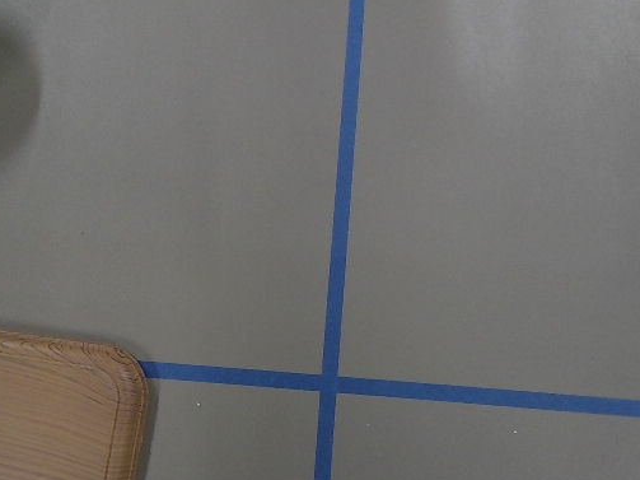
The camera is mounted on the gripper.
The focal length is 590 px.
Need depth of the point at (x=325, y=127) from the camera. 38.4cm.
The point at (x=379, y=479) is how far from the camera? 34.6cm.
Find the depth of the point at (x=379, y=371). 35.7cm.
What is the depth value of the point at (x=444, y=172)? 37.7cm.
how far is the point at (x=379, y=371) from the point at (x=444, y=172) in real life 13.1cm.
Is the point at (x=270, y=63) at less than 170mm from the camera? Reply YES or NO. NO.
